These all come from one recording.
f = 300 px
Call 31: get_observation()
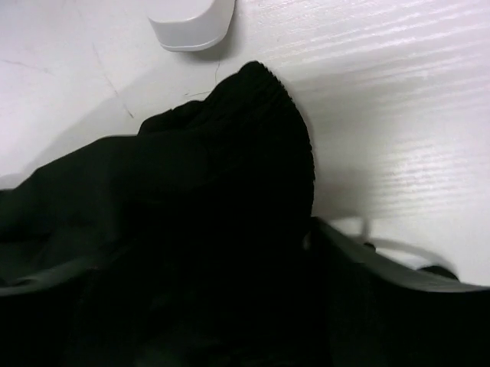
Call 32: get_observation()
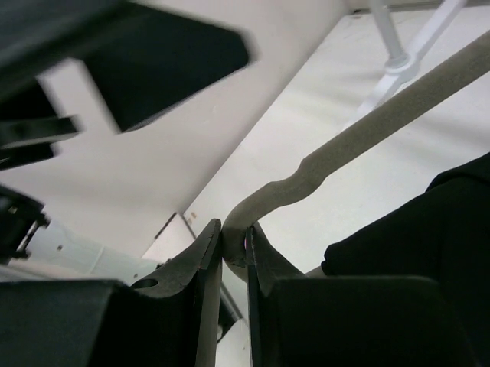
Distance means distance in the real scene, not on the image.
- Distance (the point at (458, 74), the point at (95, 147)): 724 mm
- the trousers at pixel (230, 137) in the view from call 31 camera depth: 135 mm
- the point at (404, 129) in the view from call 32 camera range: 504 mm
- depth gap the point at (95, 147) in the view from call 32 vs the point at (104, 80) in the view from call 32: 550 mm
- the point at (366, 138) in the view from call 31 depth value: 140 mm
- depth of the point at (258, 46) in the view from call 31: 134 mm
